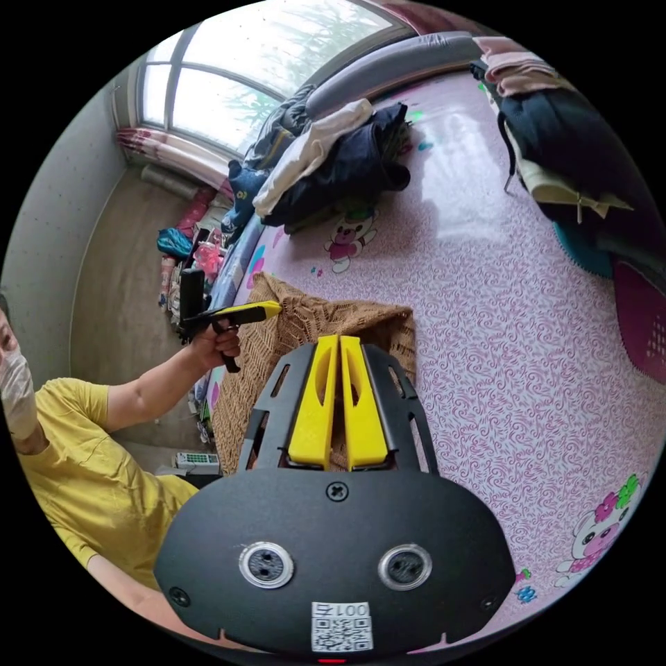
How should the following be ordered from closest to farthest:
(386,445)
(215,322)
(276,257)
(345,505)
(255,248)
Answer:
1. (345,505)
2. (386,445)
3. (215,322)
4. (276,257)
5. (255,248)

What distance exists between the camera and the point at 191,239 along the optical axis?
1.73 m

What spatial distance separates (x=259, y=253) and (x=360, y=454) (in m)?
0.85

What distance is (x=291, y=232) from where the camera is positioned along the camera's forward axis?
51.0 cm

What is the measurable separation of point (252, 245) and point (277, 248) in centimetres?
30.3

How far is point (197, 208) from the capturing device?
5.409 ft

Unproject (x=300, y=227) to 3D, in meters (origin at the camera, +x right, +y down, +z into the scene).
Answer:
(-0.092, -0.302, 0.464)

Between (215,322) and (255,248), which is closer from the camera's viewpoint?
(215,322)

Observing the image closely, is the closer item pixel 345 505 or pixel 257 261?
pixel 345 505

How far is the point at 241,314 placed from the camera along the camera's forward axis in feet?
0.96

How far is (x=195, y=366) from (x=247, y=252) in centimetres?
66.2

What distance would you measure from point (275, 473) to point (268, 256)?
2.312ft

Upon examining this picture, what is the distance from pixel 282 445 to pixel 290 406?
0.02m

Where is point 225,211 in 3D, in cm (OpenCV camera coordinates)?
(-126.9, -149.8, 175.8)

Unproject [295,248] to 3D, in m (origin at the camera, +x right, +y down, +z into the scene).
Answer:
(-0.104, -0.247, 0.485)

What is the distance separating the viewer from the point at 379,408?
75 millimetres

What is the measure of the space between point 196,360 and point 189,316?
9.0cm

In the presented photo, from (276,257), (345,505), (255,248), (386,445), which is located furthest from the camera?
(255,248)

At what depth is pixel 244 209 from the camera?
35.11 inches

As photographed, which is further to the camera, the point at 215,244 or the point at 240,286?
the point at 215,244

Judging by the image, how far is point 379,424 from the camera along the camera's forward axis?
70mm

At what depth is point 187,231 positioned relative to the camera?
167.5 cm

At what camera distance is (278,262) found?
0.55 m
